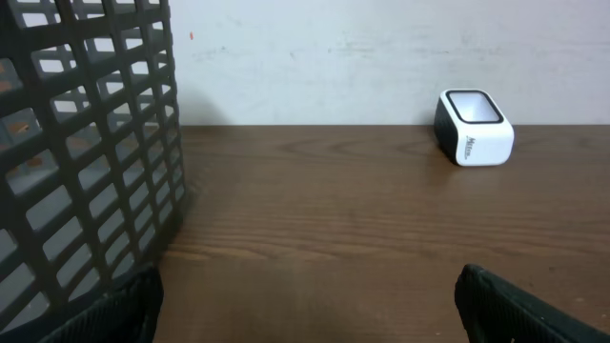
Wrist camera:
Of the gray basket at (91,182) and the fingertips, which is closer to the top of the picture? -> The gray basket at (91,182) is nearer the top of the picture than the fingertips.
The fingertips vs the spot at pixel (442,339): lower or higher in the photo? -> The fingertips are higher in the photo.
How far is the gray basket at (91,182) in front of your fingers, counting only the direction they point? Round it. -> I'd say 4 inches.
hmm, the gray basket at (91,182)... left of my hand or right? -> My answer: left.
